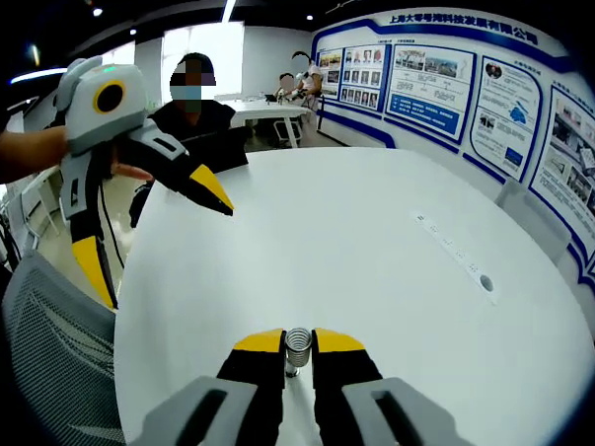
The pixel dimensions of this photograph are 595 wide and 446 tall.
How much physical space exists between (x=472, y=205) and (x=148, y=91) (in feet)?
16.652

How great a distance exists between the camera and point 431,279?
0.275 m

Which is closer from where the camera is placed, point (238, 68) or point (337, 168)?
point (337, 168)

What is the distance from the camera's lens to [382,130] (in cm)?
254.3

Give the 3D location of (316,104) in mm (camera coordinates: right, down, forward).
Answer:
(221, -1440, 2219)

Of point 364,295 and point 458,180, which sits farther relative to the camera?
point 458,180

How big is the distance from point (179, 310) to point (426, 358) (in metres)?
0.312

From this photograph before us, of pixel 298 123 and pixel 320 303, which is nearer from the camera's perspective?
pixel 320 303

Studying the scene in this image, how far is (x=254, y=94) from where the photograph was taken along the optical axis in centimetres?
379.5

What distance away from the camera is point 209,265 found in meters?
0.279

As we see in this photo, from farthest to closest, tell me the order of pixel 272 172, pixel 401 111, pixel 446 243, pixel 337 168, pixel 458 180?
pixel 401 111 > pixel 458 180 > pixel 337 168 > pixel 272 172 > pixel 446 243

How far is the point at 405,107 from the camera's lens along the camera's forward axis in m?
2.035

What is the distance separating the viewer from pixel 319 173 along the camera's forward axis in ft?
1.828

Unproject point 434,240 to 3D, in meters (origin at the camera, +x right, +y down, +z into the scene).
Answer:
(0.277, 0.032, 0.355)

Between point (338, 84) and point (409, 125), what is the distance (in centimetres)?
176.7

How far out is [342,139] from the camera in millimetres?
3483

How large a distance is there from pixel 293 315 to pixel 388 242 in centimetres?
21.5

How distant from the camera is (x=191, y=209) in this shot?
0.390 meters

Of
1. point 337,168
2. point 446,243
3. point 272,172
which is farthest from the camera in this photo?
point 337,168

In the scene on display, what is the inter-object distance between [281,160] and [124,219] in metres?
2.021

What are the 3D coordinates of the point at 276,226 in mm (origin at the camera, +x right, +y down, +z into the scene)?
(-36, 6, 359)

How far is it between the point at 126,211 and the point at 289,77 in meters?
3.111

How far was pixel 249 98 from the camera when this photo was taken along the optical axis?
3.323m
